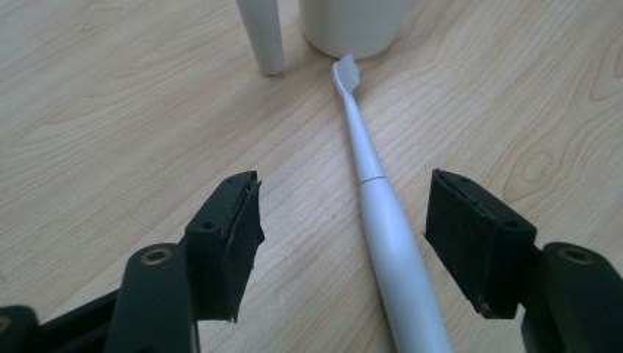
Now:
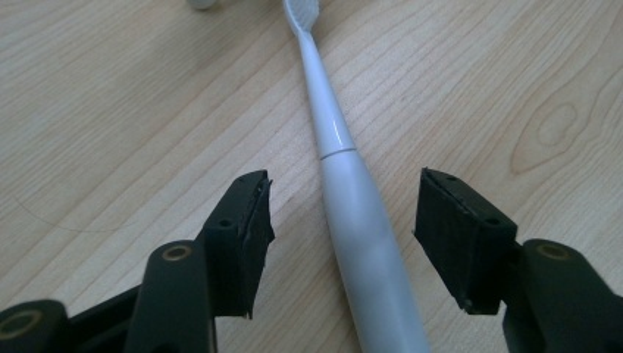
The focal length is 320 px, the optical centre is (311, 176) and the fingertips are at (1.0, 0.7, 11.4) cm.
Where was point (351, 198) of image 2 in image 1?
[383, 213]
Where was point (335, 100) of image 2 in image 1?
[370, 141]
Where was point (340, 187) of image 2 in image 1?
[374, 206]
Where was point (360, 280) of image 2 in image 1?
[391, 274]
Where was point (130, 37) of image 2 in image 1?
[216, 92]
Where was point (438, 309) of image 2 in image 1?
[450, 307]
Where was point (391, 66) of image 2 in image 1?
[410, 120]
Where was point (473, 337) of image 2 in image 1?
[492, 341]
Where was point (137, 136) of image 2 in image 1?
[218, 163]
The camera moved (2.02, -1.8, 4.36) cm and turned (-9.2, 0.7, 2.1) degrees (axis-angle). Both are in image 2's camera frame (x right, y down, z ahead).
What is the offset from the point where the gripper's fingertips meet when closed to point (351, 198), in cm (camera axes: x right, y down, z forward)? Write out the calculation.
Same point in image 1: (383, 213)
Lens distortion: small
Without the rotation = (383, 213) rotated by (9.2, -0.7, -2.1) degrees = (379, 159)
Disparity in y = 159 - 198 = -39 px
Pixels from centre = 159 - 176 = -17 px
Depth = (focal length · move down - pixels from centre · move ahead) / disparity = (320 · (-1.8) - (-17) · 4.36) / (-39) = (-576 - (-74.12)) / (-39) = -501.88 / (-39) = 12.9 cm
Right of the camera = (x - centre x) · depth / focal length = (351 - 311) · 12.9 / 320 = 1.6 cm
Down from the camera = (y - centre y) · depth / focal length = (198 - 176) · 12.9 / 320 = 0.9 cm
Offset = (right, down, depth) - fingertips = (1.6, 0.9, 12.9) - (1.0, 0.7, 11.4) = (0.6, 0.2, 1.5) cm
Between the fingers? maybe
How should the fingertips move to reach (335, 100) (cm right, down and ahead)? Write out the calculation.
Same point in image 1: (370, 141)
Lens distortion: small
Without the rotation = (370, 141) rotated by (9.2, -0.7, -2.1) degrees = (365, 86)
Disparity in x = 365 - 335 = 30 px
Pixels from centre = 365 - 311 = 54 px
Depth = (focal length · move right - pixels from centre · move ahead) / disparity = (320 · 2.02 - 54 · 4.36) / 30 = (646.4 - 235.44) / 30 = 410.96 / 30 = 13.7 cm
Right of the camera = (x - centre x) · depth / focal length = (335 - 311) · 13.7 / 320 = 1.0 cm
Down from the camera = (y - centre y) · depth / focal length = (100 - 176) · 13.7 / 320 = -3.3 cm
Offset = (right, down, depth) - fingertips = (1.0, -3.3, 13.7) - (1.0, 0.7, 11.4) = (0.0, -4.0, 2.3) cm
Between the fingers? no
